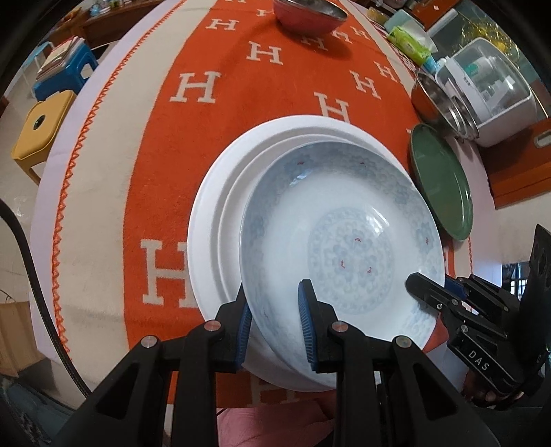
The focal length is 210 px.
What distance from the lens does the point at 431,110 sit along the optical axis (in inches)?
8.61

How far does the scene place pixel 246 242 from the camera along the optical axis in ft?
0.376

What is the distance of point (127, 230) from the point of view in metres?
0.127

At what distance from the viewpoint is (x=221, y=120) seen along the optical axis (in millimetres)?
160

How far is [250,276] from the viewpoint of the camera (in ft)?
0.356

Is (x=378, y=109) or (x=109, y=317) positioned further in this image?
(x=378, y=109)

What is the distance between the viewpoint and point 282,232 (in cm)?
13.5

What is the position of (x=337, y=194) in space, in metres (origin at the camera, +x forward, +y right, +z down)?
(0.154, 0.047, -0.030)

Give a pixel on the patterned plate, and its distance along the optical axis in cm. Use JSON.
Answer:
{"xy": [344, 234], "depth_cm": 15.1}

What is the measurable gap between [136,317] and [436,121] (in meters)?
0.440

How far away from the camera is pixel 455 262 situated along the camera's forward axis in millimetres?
220

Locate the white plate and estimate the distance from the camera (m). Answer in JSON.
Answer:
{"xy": [214, 206], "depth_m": 0.128}

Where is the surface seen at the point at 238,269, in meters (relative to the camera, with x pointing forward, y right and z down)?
(0.132, -0.023, 0.022)

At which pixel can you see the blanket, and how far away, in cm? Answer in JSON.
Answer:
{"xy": [145, 144], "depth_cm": 13.9}

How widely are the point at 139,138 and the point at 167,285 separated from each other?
123 mm

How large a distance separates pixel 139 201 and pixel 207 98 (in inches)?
4.36

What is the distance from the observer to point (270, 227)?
131 mm

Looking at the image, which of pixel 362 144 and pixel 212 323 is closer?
pixel 212 323

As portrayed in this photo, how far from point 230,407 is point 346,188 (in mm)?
196

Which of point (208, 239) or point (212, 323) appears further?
point (208, 239)
